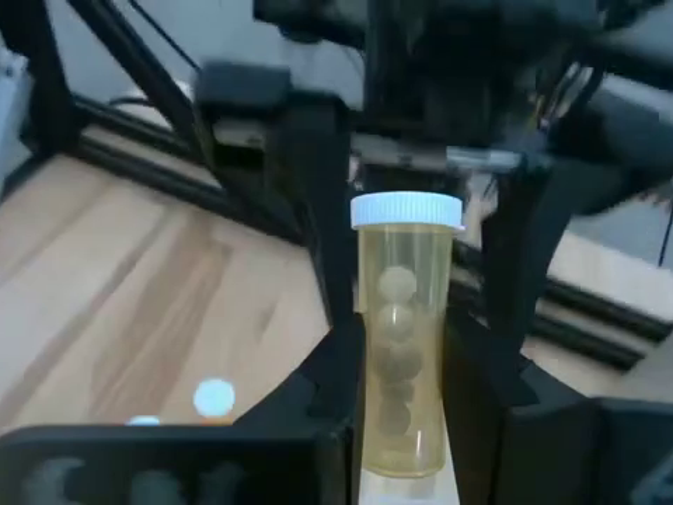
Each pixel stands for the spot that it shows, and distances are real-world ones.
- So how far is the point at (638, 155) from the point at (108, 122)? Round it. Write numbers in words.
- forty-nine centimetres
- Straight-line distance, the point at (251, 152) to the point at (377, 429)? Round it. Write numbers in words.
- twelve centimetres
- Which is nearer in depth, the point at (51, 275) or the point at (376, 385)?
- the point at (376, 385)
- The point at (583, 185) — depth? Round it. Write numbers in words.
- seventeen centimetres
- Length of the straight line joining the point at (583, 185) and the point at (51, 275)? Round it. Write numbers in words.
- forty centimetres
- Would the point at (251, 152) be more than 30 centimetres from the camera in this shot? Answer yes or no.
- no
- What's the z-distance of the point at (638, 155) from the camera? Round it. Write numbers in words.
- sixteen centimetres
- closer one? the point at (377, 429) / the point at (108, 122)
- the point at (377, 429)
